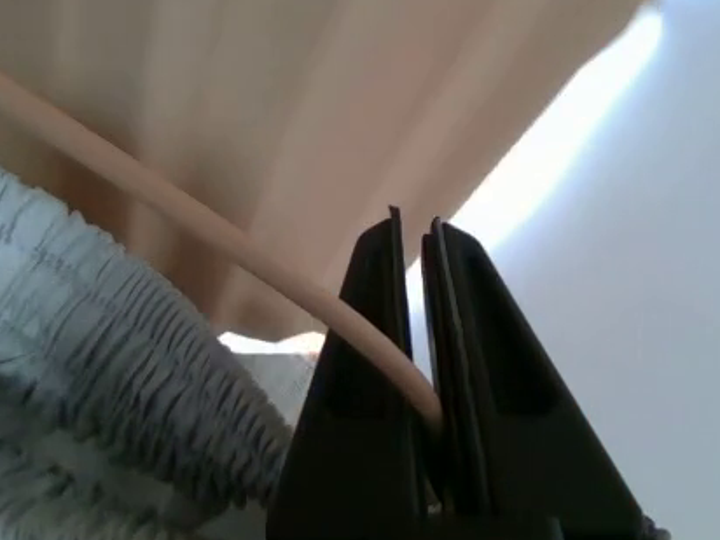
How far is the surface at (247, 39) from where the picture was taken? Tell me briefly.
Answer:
From the viewpoint of this photo, the surface at (247, 39) is 62.6 centimetres away.
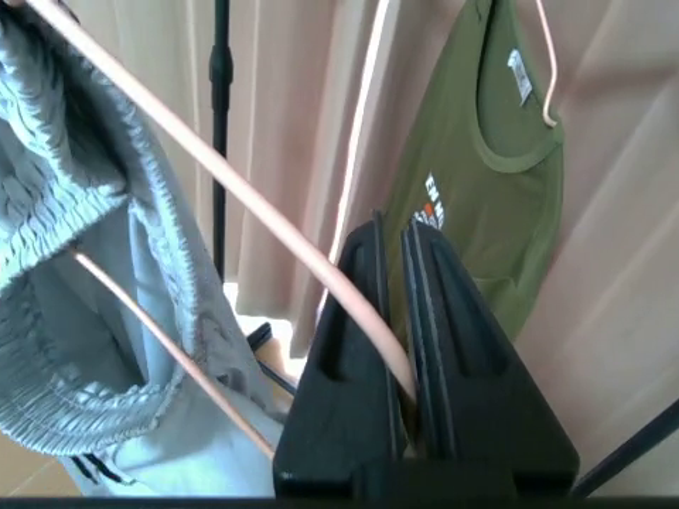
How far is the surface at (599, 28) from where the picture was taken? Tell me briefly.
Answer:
From the viewpoint of this photo, the surface at (599, 28) is 48.8 centimetres away.
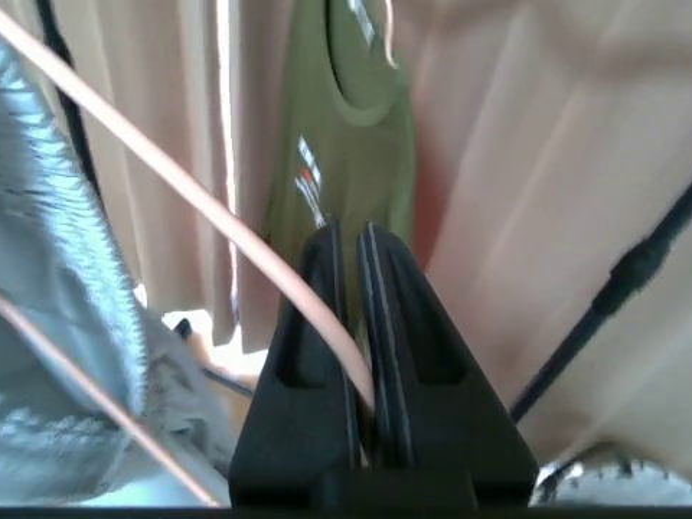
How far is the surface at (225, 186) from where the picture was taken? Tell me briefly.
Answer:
From the viewpoint of this photo, the surface at (225, 186) is 81.9 centimetres away.
